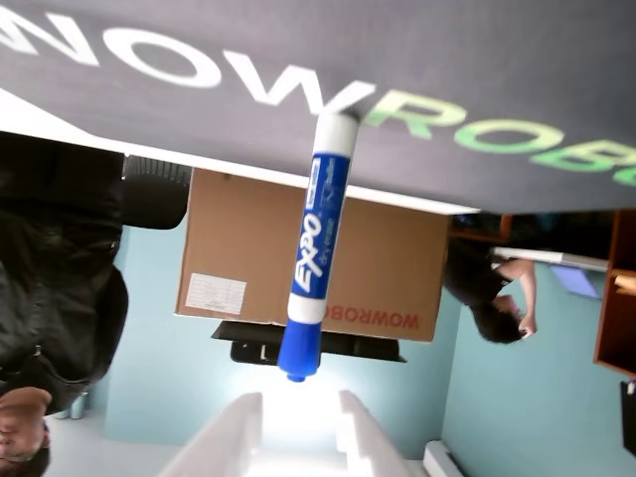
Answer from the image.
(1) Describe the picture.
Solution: An upside-down view of a room shows a blue and white Expo marker on a dark surface with large lettering, with a cardboard box and two people in the background.
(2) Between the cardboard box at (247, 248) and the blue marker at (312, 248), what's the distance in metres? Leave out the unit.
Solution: 0.378
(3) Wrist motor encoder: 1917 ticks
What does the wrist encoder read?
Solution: The wrist motor encoder reads 1917 ticks.
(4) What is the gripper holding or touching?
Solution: Nothing
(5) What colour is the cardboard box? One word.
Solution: Brown
